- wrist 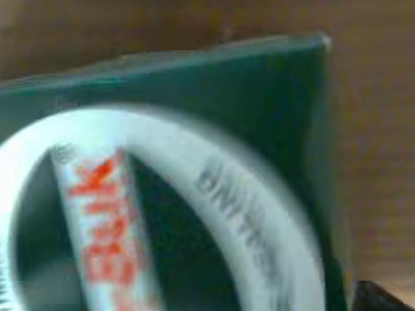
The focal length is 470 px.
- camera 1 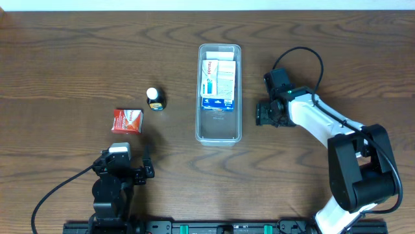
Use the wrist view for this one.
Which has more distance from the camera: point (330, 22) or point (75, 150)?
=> point (330, 22)
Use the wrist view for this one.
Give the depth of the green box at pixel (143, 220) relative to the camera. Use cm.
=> approx. 7.1 cm
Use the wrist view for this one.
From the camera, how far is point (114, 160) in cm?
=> approx. 6.9 cm
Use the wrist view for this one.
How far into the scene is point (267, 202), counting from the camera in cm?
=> approx. 7.1 cm
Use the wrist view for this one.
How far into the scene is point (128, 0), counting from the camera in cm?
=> approx. 8.6 cm
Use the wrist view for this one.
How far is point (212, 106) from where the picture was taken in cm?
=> approx. 6.8 cm
